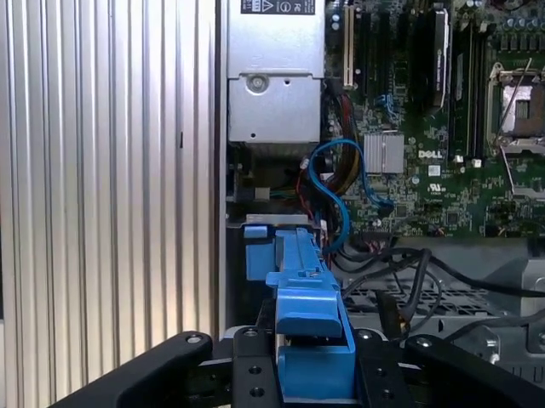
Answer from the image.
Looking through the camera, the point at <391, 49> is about 36.4 cm away.
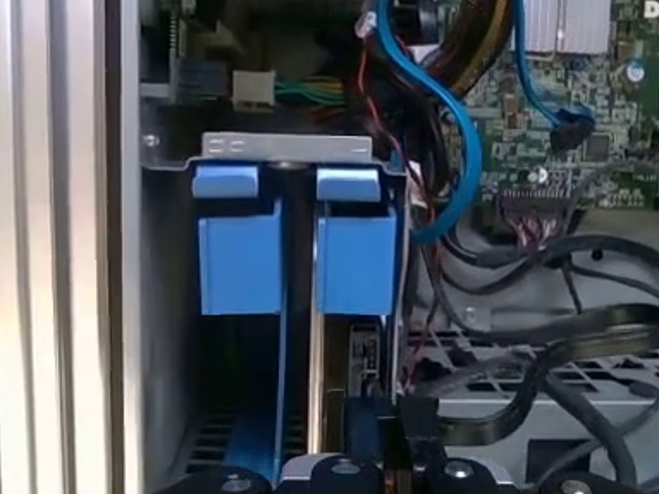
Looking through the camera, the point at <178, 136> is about 19.1 cm away.
